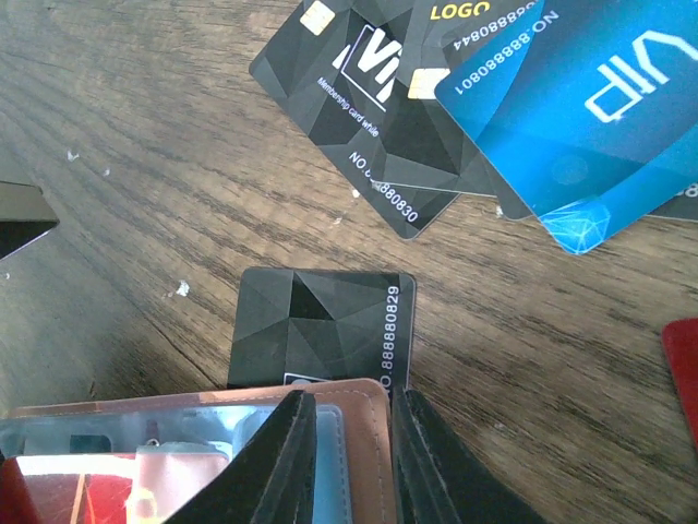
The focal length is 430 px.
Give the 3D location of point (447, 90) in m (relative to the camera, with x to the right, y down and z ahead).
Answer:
(0.025, -0.042, 0.105)

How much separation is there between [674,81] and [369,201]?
0.223ft

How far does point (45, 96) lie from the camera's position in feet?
0.661

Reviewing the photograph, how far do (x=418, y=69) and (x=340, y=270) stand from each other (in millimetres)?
56

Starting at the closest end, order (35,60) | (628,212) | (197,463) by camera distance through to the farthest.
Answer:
(628,212)
(197,463)
(35,60)

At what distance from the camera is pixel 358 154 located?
11.5 cm

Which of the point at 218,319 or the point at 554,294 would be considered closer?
the point at 554,294

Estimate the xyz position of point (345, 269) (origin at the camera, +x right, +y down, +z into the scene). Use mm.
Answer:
(0, 2, 113)

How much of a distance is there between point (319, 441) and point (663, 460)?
0.225 ft

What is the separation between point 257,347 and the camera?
0.120 m

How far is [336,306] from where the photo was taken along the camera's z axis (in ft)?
0.365

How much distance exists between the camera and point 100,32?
18.9 cm

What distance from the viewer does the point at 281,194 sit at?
0.126 metres

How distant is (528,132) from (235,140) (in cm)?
9.0

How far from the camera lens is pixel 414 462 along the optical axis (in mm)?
73

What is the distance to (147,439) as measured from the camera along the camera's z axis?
0.121 metres

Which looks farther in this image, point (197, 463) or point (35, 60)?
point (35, 60)

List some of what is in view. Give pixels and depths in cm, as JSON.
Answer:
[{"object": "black card", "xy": [316, 328], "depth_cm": 11.3}]
